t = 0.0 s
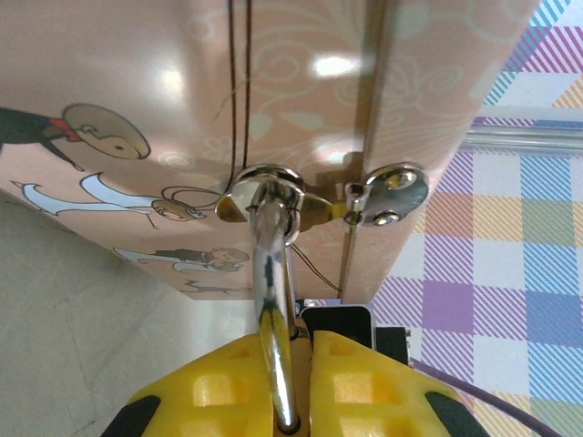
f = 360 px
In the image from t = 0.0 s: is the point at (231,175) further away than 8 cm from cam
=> no
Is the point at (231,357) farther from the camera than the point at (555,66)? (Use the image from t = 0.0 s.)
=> no
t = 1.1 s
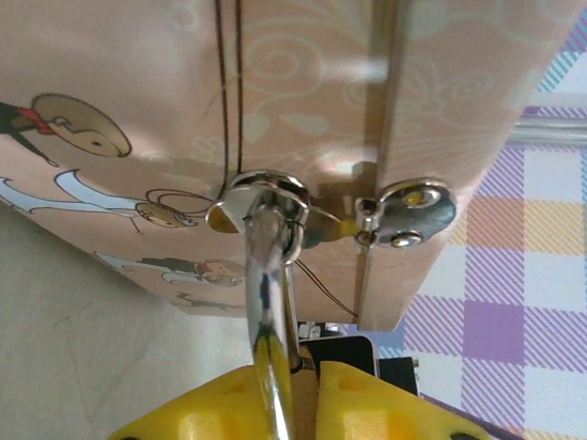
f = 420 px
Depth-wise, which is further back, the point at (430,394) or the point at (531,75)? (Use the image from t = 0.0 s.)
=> point at (531,75)
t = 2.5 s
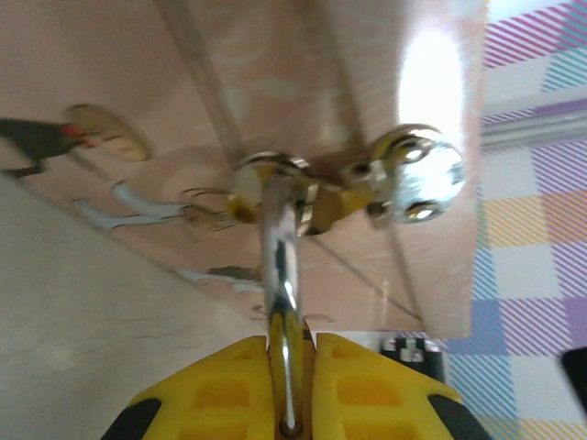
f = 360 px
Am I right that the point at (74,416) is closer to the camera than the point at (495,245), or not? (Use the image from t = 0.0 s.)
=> yes
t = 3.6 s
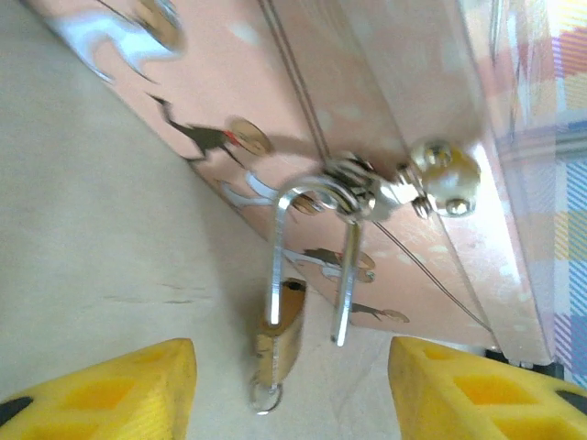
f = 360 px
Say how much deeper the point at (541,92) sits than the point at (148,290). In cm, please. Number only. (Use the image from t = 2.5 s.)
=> 47.2
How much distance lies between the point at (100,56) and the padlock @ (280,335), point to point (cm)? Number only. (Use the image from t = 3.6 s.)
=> 9.1
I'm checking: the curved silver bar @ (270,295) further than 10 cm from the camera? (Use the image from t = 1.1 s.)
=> no
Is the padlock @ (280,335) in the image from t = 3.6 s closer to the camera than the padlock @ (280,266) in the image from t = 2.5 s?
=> no
